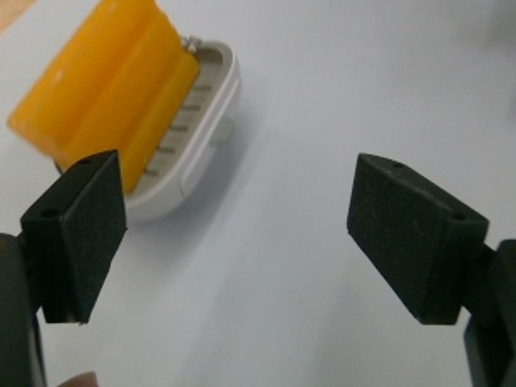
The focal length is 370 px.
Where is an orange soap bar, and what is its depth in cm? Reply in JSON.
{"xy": [101, 104], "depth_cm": 18.8}
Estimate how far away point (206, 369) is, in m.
0.205
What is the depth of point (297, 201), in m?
0.243
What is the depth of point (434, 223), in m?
0.078
